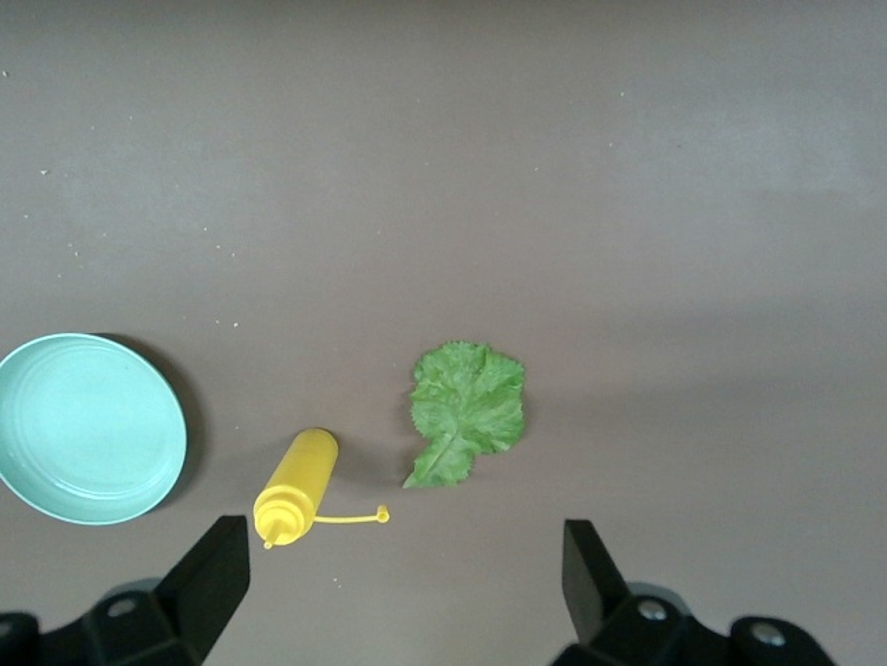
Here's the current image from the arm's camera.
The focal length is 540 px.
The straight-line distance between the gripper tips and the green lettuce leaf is 37.1 cm.
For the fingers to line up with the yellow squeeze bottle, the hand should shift 11.0 cm left.
